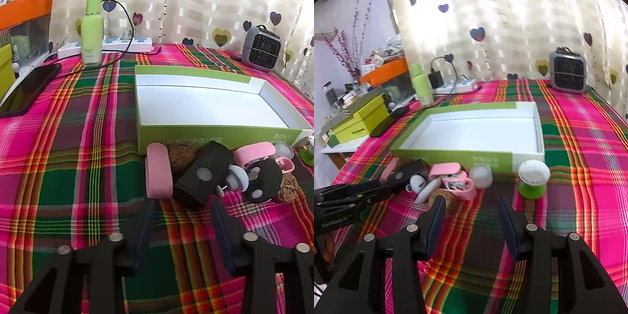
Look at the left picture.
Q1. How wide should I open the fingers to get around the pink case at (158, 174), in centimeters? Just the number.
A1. 2.0

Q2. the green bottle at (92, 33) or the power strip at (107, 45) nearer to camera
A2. green bottle

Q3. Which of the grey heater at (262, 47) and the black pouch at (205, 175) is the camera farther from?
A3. grey heater

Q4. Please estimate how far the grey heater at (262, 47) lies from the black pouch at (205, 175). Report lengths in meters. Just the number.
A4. 0.477

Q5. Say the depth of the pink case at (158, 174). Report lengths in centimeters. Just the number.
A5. 13.4

